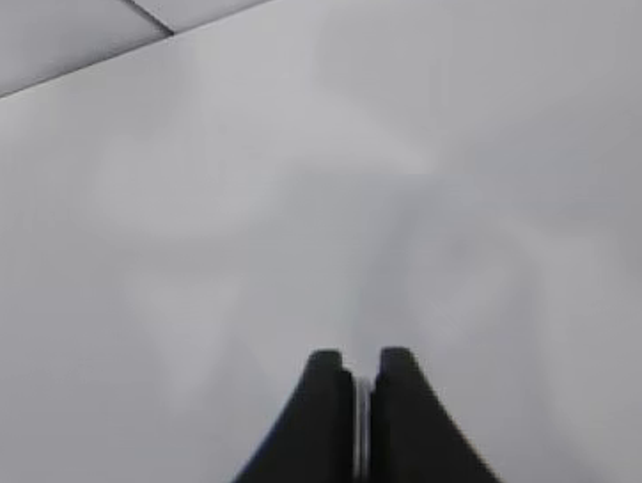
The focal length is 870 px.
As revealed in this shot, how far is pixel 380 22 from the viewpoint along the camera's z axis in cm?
30.4

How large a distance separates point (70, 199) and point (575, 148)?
202mm

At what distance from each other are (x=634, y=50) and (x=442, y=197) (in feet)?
0.234

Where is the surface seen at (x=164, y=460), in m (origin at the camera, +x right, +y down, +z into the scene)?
(-0.052, 0.072, 0.292)

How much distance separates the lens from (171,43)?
35.2 centimetres

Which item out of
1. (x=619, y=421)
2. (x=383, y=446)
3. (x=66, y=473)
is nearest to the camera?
(x=383, y=446)

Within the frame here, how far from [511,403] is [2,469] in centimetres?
19.4

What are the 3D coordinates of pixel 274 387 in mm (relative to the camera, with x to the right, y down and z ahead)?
(-15, 47, 279)

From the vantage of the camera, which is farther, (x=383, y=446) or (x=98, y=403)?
(x=98, y=403)

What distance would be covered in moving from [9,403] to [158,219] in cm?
8.9

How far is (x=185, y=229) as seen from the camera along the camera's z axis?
31.9 cm

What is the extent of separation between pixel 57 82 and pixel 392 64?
159 millimetres

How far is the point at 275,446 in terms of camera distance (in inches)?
3.61

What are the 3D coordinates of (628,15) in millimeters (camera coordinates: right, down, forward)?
(92, -68, 257)

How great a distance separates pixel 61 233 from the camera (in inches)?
13.81

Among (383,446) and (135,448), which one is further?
(135,448)

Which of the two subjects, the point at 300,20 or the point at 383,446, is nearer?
the point at 383,446

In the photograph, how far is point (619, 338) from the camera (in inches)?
9.05

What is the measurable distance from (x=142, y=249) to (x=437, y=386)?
0.131 meters

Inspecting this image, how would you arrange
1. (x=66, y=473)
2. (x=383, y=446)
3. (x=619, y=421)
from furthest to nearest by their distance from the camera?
(x=66, y=473)
(x=619, y=421)
(x=383, y=446)

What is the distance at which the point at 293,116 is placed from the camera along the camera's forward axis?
1.018 feet

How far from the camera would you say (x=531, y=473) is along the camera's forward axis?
0.231 metres

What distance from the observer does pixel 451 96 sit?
0.918 feet
